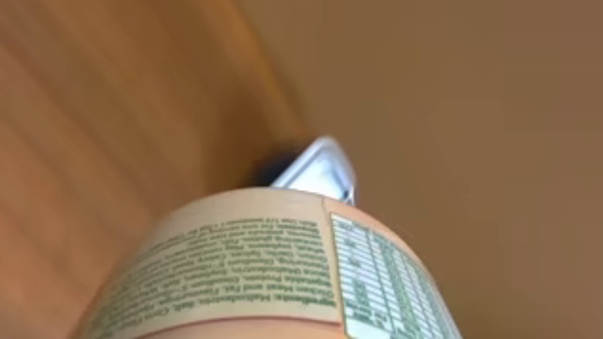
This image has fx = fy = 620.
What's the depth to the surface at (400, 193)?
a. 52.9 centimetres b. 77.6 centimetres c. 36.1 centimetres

b. 77.6 centimetres

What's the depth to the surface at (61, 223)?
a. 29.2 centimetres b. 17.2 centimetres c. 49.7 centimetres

c. 49.7 centimetres

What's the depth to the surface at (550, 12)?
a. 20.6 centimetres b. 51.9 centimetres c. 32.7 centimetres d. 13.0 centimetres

b. 51.9 centimetres

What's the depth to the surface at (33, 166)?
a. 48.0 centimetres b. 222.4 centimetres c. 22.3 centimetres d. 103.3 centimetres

a. 48.0 centimetres

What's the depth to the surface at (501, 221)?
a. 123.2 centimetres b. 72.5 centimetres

b. 72.5 centimetres

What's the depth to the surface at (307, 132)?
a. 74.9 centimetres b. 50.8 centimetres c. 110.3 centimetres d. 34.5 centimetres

a. 74.9 centimetres

